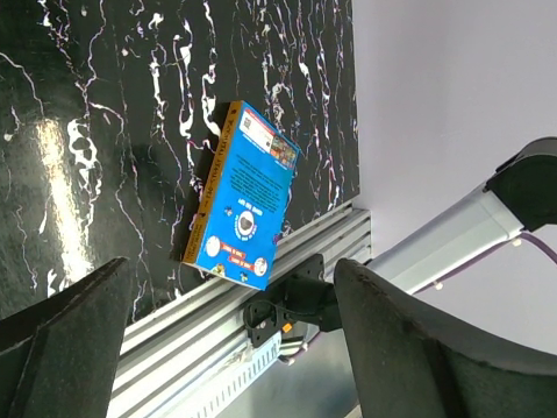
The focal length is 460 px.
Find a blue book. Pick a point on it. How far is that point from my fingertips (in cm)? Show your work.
Where the fingertips would meet: pixel (236, 265), depth ≈ 14.9 cm
Blue book: pixel (247, 197), depth ≈ 54.2 cm
Forward = object depth - fingertip depth = 54.2 - 14.9 = 39.3 cm
Right of the fingertips ≈ 0.7 cm
Down from the fingertips ≈ -3.1 cm
Straight-line distance = sqrt(forward^2 + right^2 + down^2) = sqrt(39.3^2 + 0.7^2 + (-3.1)^2) = 39.4 cm
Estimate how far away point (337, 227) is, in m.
0.806
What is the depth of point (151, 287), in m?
0.463
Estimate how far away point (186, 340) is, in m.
0.510
